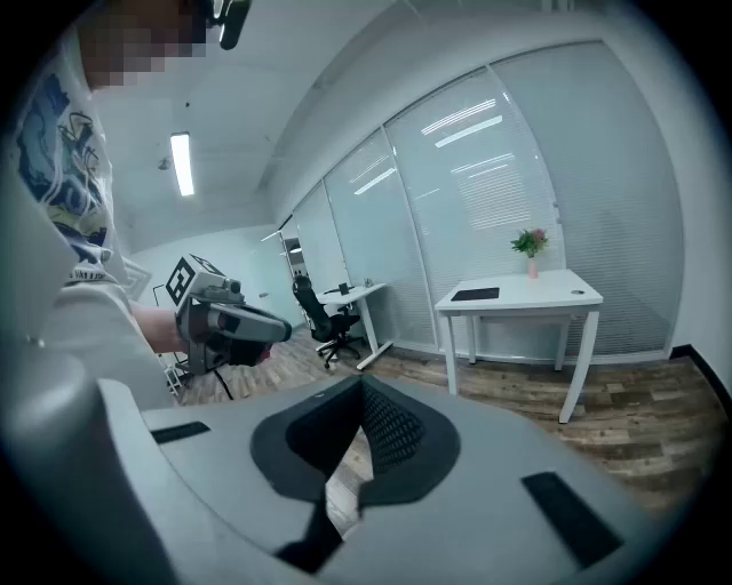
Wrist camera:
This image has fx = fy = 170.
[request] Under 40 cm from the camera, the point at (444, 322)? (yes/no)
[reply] No.
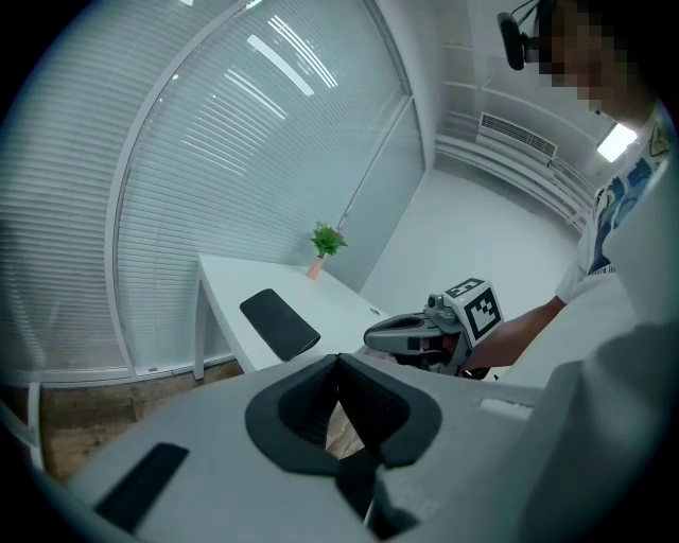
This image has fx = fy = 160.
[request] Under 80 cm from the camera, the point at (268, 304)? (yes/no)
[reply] Yes.
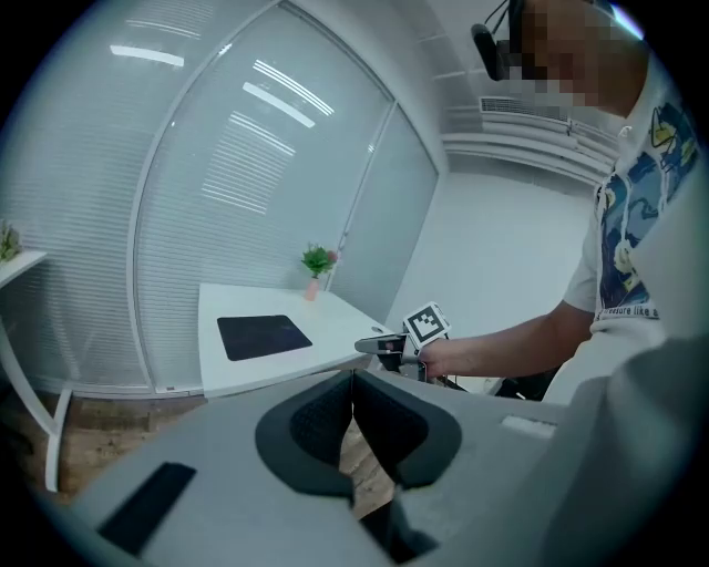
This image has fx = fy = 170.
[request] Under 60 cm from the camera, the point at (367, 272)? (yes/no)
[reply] No.
